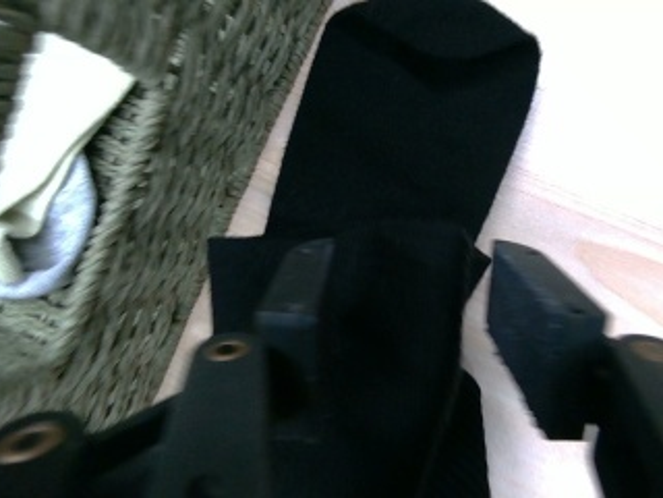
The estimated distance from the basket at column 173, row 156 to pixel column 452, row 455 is 0.14 metres.
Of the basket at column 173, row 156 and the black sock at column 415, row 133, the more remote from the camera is the black sock.
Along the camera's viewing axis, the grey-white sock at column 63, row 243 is 0.19 metres out.
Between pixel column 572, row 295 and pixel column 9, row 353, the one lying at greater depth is pixel column 9, row 353.
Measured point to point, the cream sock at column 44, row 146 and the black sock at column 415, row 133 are 0.15 metres apart.
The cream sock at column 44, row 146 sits 0.19 metres from the camera.
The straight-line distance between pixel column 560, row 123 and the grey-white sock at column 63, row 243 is 0.20 metres.
